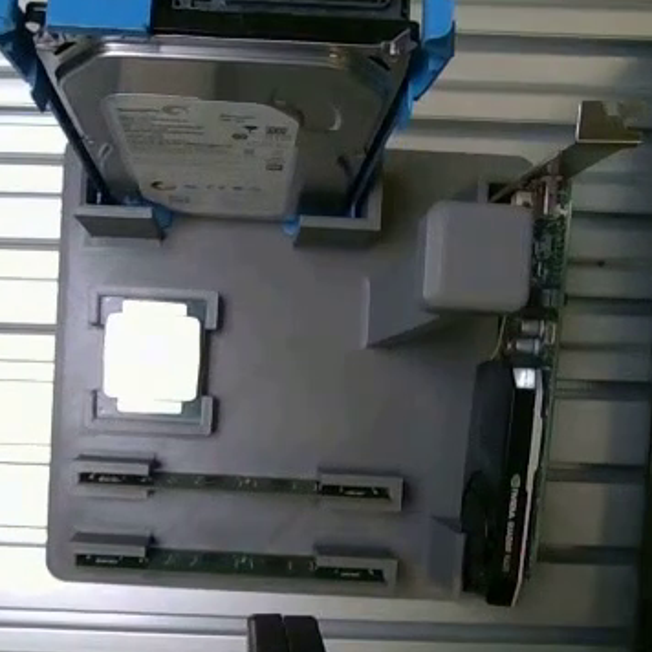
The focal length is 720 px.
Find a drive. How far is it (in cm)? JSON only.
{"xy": [217, 112], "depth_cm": 21.9}
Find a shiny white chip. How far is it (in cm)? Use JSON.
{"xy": [149, 358], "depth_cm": 32.2}
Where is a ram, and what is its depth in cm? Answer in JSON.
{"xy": [233, 563], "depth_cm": 33.8}
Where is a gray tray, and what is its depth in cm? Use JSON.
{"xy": [262, 405], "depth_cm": 33.5}
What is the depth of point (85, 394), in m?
0.331
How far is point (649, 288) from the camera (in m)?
0.332
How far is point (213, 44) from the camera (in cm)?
18.7
